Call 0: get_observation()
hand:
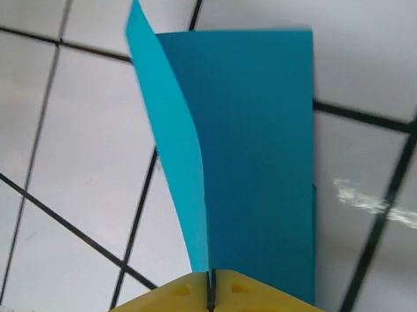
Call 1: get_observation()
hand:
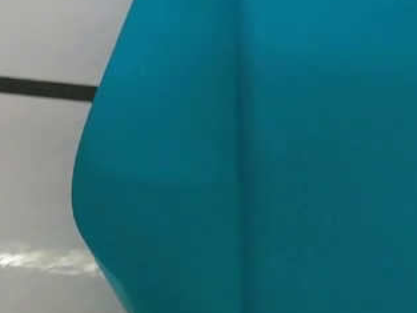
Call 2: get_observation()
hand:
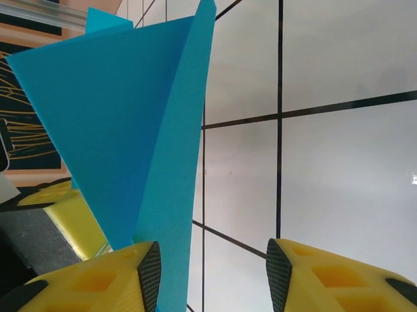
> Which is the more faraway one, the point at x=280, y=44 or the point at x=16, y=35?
point at x=16, y=35
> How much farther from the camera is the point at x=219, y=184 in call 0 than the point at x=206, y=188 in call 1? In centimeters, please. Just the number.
2.1
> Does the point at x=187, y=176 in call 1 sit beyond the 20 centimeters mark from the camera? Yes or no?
no
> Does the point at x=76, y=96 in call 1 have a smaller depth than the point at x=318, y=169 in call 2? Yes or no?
yes
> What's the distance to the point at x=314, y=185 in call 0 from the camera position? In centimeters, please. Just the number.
12.6
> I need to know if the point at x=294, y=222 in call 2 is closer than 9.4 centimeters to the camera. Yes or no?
no
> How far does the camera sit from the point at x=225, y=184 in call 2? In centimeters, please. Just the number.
22.6
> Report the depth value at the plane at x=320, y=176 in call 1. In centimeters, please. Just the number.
11.6
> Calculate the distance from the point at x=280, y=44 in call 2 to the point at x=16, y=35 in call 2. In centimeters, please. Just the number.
72.1
